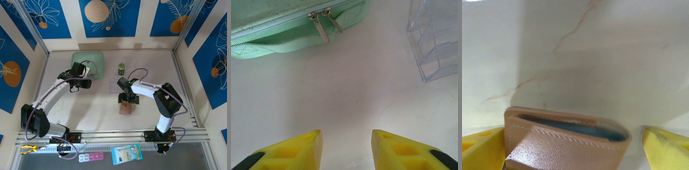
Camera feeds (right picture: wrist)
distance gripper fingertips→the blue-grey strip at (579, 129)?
9 mm
